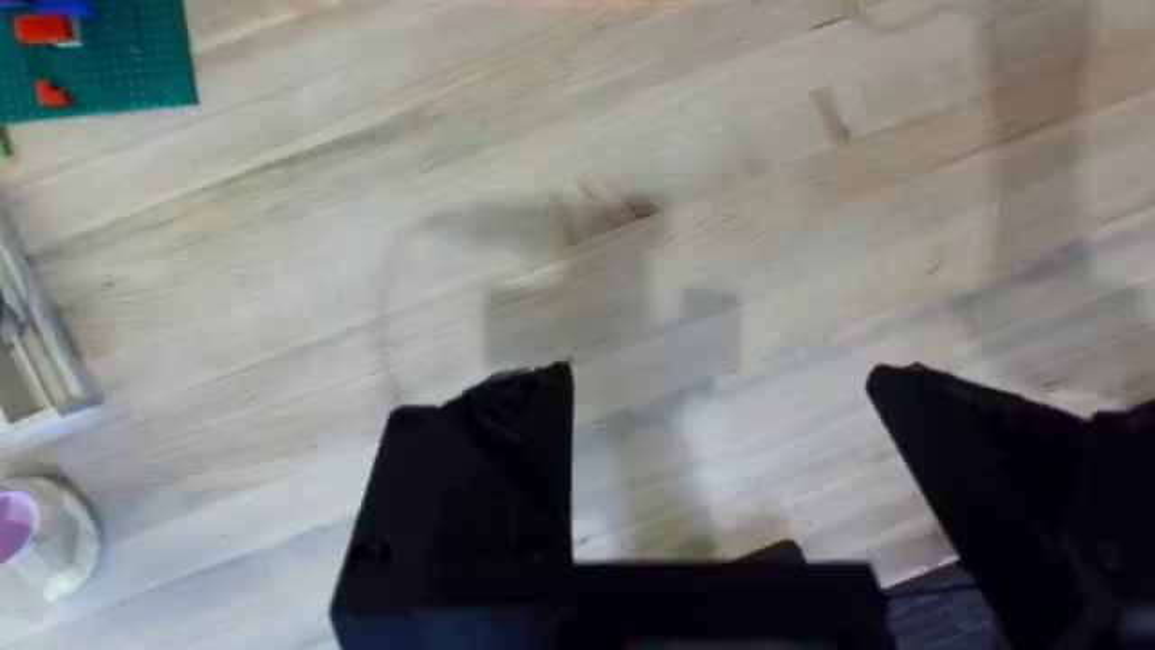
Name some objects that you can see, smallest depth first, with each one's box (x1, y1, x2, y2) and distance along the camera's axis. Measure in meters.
1. red toy brick: [34, 79, 70, 107], 0.477 m
2. green building baseplate: [0, 0, 197, 125], 0.484 m

